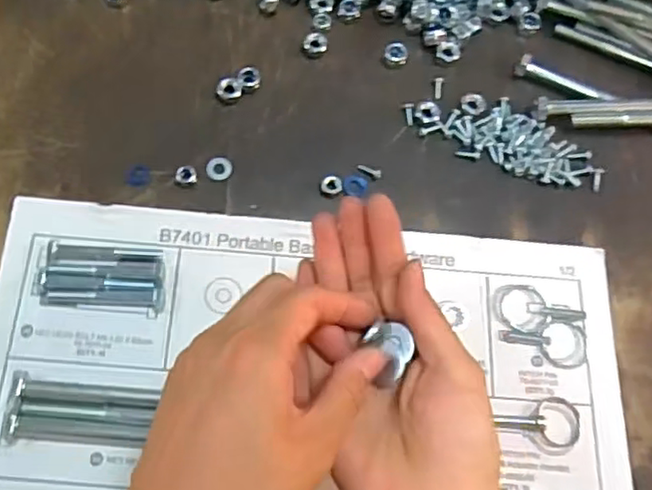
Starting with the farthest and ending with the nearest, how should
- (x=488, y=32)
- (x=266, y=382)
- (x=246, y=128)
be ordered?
(x=488, y=32)
(x=246, y=128)
(x=266, y=382)

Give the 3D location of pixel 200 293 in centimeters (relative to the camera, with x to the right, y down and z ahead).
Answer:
(-7.9, 3.0, 39.4)

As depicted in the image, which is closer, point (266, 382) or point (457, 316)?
point (266, 382)

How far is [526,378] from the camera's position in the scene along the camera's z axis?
0.402 m

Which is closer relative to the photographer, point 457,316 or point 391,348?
point 391,348

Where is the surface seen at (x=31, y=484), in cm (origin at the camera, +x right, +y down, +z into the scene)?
(-16.7, 13.5, 35.6)

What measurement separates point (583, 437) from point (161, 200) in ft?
0.966

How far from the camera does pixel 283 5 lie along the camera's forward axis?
1.518 feet

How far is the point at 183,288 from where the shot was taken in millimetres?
392

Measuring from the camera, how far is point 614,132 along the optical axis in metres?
0.461

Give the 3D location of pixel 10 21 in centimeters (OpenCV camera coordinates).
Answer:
(-23.0, -16.3, 43.6)

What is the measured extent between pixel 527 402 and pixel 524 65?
9.06 inches

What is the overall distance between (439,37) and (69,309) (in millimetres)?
315

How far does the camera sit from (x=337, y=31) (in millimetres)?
460

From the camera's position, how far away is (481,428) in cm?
27.4

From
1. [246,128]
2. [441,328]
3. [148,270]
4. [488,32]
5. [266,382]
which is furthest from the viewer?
[488,32]

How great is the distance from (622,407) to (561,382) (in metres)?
0.037

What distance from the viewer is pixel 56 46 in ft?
1.428

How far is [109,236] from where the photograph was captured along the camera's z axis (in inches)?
15.34

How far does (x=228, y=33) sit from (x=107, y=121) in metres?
0.110

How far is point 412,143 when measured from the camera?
44.1cm

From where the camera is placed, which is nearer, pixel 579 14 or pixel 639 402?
pixel 639 402

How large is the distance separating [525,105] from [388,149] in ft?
0.353
